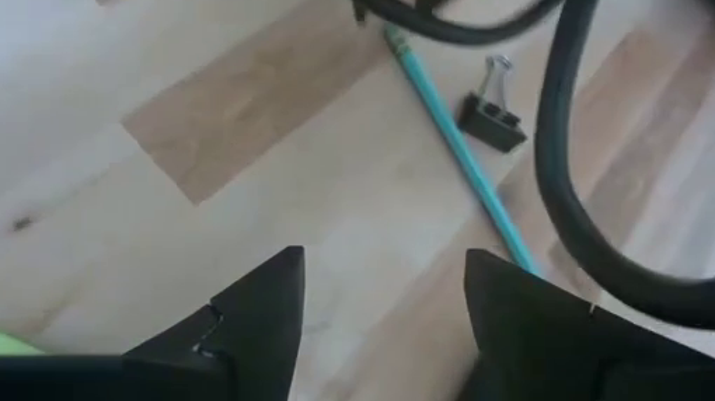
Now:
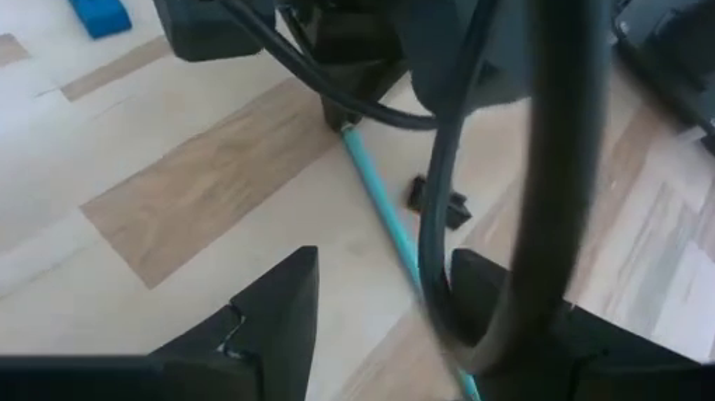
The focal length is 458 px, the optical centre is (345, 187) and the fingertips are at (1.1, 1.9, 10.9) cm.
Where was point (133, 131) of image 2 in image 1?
[168, 41]
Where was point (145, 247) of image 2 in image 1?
[188, 163]
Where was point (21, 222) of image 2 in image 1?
[61, 134]
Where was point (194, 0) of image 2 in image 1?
out of view
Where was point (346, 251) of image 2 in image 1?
[395, 173]
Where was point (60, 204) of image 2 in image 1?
[99, 116]
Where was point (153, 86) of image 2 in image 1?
out of view
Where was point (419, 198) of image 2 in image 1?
[473, 117]
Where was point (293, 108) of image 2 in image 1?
[338, 18]
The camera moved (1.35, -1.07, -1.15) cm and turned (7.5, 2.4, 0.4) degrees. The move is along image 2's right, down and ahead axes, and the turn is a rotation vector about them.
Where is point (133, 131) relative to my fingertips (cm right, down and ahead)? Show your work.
In image 1: (168, 41)
Lens distortion: small
With the camera's turn undone = (168, 41) rotated by (-7.5, -2.4, -0.4) degrees = (151, 104)
Disparity in y = 104 - 131 = -27 px
Pixels from centre = 104 - 187 = -83 px
Depth = (focal length · move down - pixels from centre · move ahead) / disparity = (458 · (-1.07) - (-83) · (-1.15)) / (-27) = (-490.06 - 95.45) / (-27) = -585.51 / (-27) = 21.7 cm
Right of the camera = (x - centre x) · depth / focal length = (133 - 345) · 21.7 / 458 = -10.0 cm
Down from the camera = (y - centre y) · depth / focal length = (131 - 187) · 21.7 / 458 = -2.7 cm
Offset = (right, down, depth) - fingertips = (-10.0, -2.7, 21.7) - (1.1, 1.9, 10.9) = (-11.1, -4.6, 10.8) cm
Between the fingers? no
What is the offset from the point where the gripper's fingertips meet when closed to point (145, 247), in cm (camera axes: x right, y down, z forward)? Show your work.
In image 1: (188, 163)
Lens distortion: small
With the camera's turn undone = (188, 163) rotated by (-7.5, -2.4, -0.4) degrees = (166, 224)
Disparity in y = 224 - 247 = -23 px
Pixels from centre = 224 - 187 = 37 px
Depth = (focal length · move down - pixels from centre · move ahead) / disparity = (458 · (-1.07) - 37 · (-1.15)) / (-23) = (-490.06 - (-42.55)) / (-23) = -447.51 / (-23) = 19.5 cm
Right of the camera = (x - centre x) · depth / focal length = (145 - 345) · 19.5 / 458 = -8.5 cm
Down from the camera = (y - centre y) · depth / focal length = (247 - 187) · 19.5 / 458 = 2.6 cm
Offset = (right, down, depth) - fingertips = (-8.5, 2.6, 19.5) - (1.1, 1.9, 10.9) = (-9.6, 0.7, 8.6) cm
Between the fingers? no
